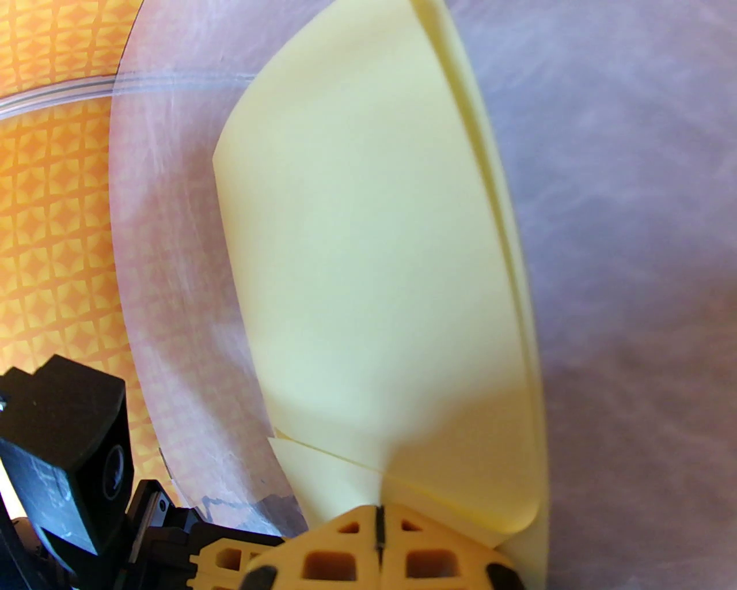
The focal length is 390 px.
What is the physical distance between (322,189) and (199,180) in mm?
90

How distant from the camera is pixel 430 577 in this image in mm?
73

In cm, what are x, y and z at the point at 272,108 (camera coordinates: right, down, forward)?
(-2.6, -5.3, 8.5)

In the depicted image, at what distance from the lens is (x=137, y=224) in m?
0.276

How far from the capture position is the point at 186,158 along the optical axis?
148mm

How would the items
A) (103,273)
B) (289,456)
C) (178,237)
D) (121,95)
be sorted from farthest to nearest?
(103,273)
(121,95)
(178,237)
(289,456)

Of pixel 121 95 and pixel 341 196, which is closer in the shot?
pixel 341 196

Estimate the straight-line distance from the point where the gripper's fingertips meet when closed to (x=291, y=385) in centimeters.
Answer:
4.4

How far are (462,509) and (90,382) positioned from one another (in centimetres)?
10.3

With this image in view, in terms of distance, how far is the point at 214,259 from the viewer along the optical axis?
0.456 feet

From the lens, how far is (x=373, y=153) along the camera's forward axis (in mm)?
65

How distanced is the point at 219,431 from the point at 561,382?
0.191 m

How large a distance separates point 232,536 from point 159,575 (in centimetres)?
3.7

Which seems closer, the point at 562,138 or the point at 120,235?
the point at 562,138

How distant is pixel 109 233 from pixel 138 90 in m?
0.413

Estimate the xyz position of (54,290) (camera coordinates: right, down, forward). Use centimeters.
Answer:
(-56.5, -4.8, 48.9)

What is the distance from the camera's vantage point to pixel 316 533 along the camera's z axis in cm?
7.2

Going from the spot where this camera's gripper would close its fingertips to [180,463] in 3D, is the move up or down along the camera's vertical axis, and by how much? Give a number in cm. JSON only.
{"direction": "down", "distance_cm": 13.4}

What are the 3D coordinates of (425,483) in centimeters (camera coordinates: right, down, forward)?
(1.1, 3.5, 7.6)

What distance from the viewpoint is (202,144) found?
0.427ft

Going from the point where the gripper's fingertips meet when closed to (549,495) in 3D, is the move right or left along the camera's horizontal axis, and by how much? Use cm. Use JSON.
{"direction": "right", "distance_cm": 2.7}

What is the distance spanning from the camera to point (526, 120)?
4.5 centimetres

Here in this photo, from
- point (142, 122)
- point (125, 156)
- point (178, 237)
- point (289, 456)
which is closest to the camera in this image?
point (289, 456)

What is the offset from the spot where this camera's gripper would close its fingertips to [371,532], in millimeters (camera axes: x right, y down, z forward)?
(-3, -3, -17)

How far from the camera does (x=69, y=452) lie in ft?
0.206

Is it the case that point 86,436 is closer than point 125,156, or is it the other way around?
point 86,436

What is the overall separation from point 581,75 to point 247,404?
5.91 inches
